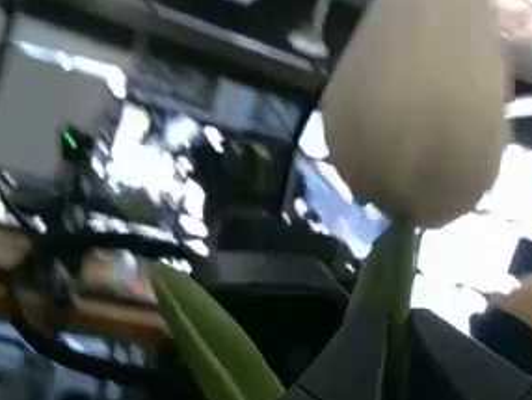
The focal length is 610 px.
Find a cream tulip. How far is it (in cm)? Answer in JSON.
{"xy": [415, 127], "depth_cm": 9.7}
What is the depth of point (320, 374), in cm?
7.7
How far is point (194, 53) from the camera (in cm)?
407.3
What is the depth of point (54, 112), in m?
3.522
